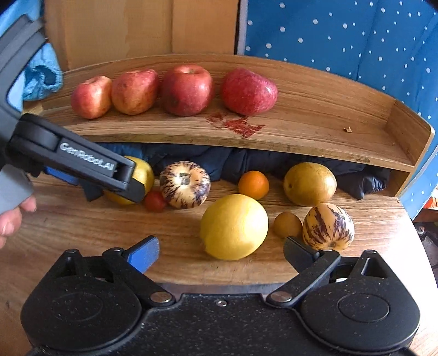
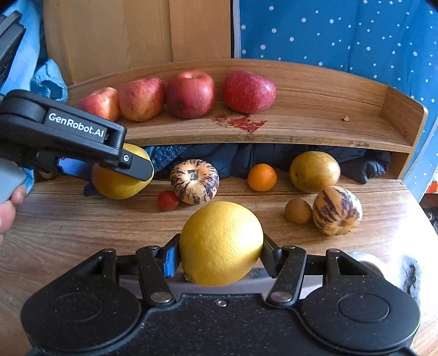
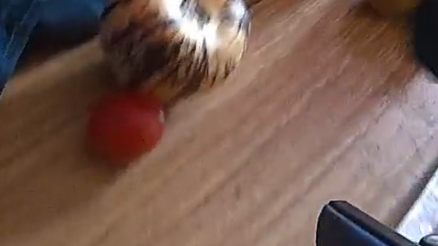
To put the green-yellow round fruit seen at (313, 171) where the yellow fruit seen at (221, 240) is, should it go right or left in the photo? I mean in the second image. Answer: left
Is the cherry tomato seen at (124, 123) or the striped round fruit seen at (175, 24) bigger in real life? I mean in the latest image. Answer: striped round fruit
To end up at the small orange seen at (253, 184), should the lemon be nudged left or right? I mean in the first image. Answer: right
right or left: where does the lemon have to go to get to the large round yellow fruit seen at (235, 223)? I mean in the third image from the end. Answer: right
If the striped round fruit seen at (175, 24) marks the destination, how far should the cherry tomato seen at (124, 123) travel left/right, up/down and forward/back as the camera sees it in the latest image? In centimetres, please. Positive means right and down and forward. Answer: 1.6, -3.2, -1.0
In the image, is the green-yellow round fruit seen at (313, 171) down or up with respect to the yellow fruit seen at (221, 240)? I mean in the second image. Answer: up
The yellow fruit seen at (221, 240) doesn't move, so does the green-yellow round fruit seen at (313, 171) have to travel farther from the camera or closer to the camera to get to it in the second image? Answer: closer
